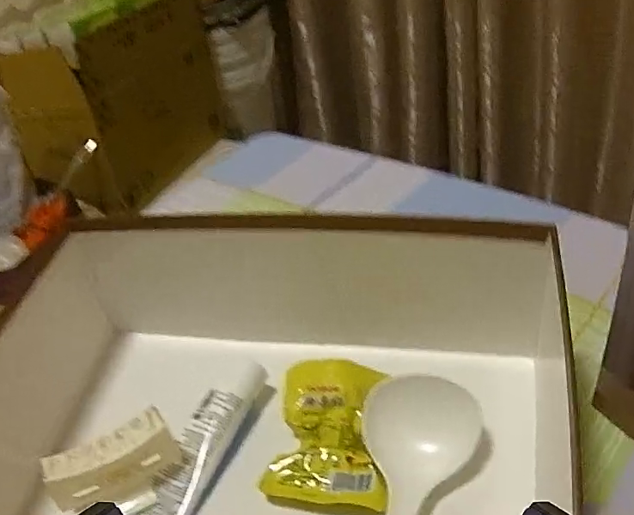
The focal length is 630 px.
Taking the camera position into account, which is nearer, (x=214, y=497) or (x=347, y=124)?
(x=214, y=497)

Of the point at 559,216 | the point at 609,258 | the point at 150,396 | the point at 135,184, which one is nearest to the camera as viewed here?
the point at 150,396

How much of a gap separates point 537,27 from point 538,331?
114.3 cm

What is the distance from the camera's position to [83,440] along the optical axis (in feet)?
1.423

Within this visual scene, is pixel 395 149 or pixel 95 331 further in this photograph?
pixel 395 149

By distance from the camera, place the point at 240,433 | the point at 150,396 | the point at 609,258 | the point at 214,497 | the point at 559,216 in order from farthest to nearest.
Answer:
the point at 559,216 → the point at 609,258 → the point at 150,396 → the point at 240,433 → the point at 214,497

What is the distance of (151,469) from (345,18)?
4.794 ft

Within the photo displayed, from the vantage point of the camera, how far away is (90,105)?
1.145 m

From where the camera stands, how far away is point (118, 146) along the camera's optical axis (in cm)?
123.9

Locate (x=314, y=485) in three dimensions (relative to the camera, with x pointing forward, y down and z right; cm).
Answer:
(37.0, 13.7, -0.1)

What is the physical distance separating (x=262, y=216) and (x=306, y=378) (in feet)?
0.360

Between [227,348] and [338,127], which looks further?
[338,127]

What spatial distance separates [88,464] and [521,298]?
0.296 metres

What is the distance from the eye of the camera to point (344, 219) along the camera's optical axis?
408mm

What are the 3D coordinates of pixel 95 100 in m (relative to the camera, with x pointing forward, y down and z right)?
(1.153, -0.309, -0.417)

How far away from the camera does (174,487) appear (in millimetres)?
381

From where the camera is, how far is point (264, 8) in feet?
5.027

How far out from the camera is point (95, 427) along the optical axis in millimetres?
445

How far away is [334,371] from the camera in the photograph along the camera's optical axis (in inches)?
16.41

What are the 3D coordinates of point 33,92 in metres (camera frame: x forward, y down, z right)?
(1.166, -0.345, -0.558)

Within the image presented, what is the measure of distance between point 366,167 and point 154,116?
2.558 feet

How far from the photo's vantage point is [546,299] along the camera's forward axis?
0.389 metres

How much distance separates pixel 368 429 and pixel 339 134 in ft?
4.983
